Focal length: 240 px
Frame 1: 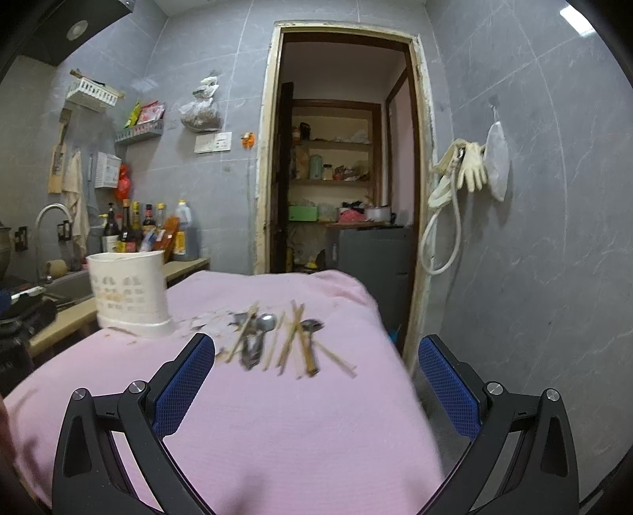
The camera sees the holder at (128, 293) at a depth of 296 millimeters.
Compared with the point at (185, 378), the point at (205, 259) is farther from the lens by 888 millimeters.
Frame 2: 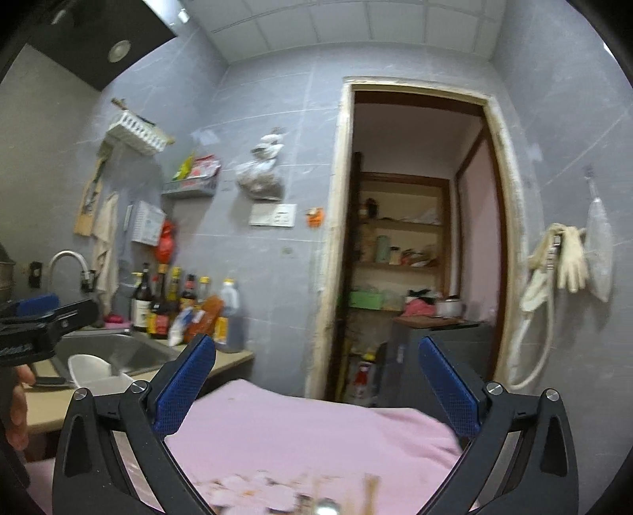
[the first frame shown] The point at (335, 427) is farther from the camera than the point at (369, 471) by 51 millimeters.
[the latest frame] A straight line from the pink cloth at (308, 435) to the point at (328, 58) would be 1514 millimeters long.
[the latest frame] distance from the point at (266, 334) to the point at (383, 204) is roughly 1757 millimeters
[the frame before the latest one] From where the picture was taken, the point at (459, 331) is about 854 millimeters away.
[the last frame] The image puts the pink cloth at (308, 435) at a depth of 344 millimeters.
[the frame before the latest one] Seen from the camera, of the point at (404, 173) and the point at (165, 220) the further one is the point at (404, 173).
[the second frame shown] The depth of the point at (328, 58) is 948 millimeters.
